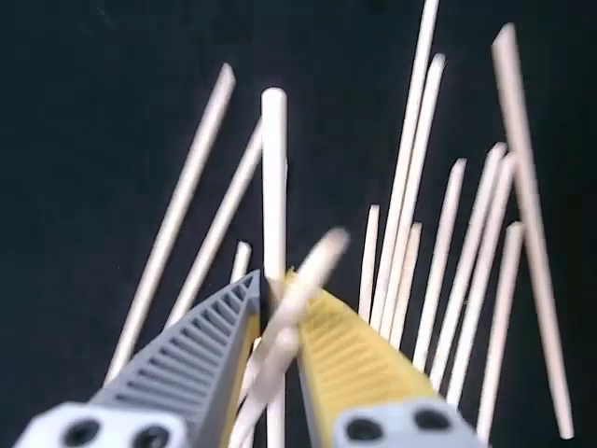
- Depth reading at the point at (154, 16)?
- 23.1 centimetres
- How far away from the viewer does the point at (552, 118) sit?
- 21.2 centimetres
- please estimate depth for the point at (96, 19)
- 23.5 centimetres
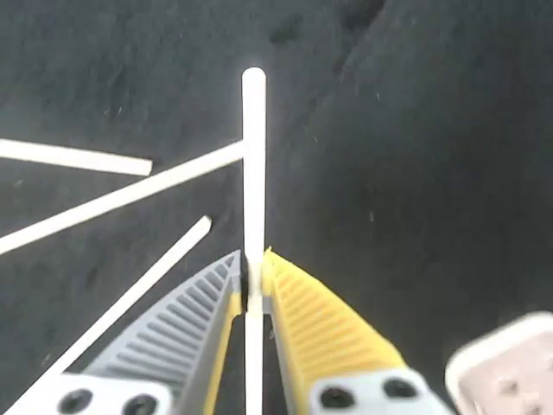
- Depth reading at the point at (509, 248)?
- 20.5 centimetres
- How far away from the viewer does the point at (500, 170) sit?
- 19.3 centimetres
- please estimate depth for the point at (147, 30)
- 16.4 centimetres
